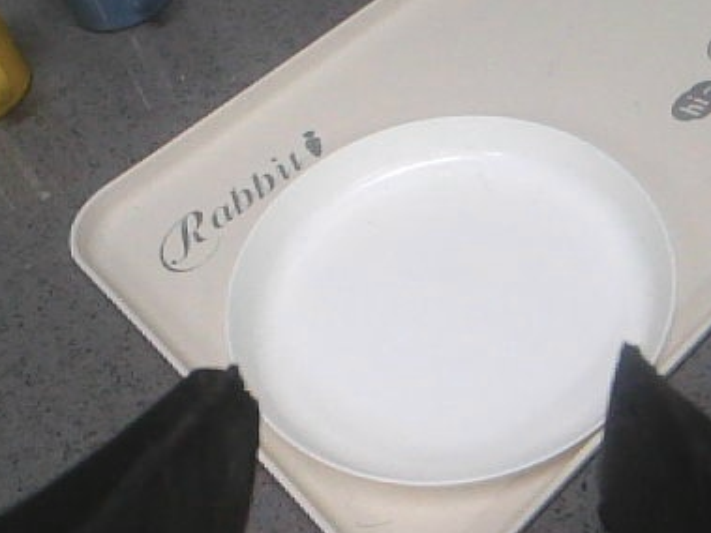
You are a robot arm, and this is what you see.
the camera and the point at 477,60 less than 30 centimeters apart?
No.
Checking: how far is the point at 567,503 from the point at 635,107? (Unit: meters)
The distance is about 0.204 meters.
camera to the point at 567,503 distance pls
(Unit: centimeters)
32.7 centimeters from the camera.
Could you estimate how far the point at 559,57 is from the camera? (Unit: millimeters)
About 470 millimeters from the camera.
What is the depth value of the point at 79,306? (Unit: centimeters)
Roughly 43.5 centimeters.
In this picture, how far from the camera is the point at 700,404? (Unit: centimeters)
Close to 33.8 centimeters.
